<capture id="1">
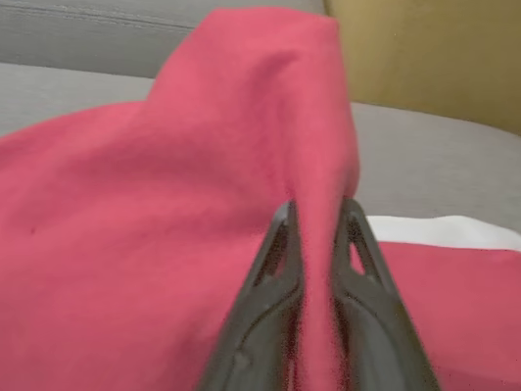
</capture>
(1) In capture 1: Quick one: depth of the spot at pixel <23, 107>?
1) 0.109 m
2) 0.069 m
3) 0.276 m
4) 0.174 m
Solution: 3) 0.276 m
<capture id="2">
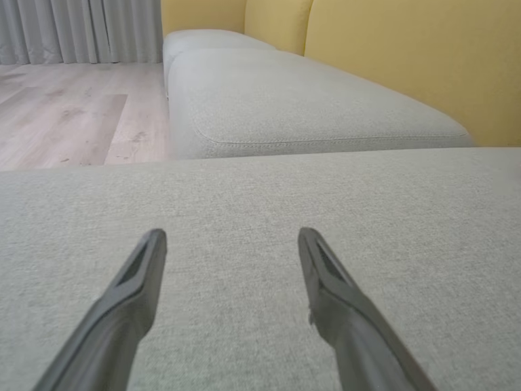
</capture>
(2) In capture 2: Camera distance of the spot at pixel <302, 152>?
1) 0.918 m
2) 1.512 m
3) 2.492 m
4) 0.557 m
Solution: 4) 0.557 m
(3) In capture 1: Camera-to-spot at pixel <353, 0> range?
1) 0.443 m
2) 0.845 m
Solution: 1) 0.443 m
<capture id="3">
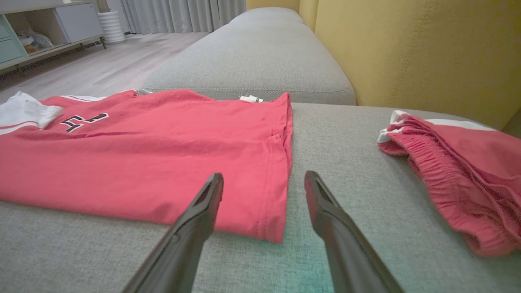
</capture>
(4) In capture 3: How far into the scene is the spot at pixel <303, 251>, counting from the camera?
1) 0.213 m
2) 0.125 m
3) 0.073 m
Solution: 2) 0.125 m
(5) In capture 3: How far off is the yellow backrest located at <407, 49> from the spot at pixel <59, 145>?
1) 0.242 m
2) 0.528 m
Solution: 2) 0.528 m
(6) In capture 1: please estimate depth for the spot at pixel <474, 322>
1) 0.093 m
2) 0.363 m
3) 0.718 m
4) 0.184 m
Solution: 4) 0.184 m
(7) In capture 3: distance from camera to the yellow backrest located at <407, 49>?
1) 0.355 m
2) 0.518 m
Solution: 1) 0.355 m
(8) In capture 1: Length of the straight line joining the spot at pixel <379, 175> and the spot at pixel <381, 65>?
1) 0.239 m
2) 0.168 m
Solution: 2) 0.168 m
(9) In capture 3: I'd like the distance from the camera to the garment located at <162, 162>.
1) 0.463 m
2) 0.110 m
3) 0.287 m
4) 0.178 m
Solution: 4) 0.178 m
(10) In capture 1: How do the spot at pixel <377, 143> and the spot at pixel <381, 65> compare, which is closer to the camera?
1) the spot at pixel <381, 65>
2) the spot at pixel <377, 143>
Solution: 2) the spot at pixel <377, 143>
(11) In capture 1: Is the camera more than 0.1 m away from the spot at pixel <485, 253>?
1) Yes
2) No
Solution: 1) Yes
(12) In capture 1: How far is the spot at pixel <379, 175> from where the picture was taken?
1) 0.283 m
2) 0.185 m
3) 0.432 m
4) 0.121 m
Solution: 1) 0.283 m
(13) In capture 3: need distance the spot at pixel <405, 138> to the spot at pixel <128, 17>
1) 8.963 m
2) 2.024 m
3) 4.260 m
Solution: 3) 4.260 m
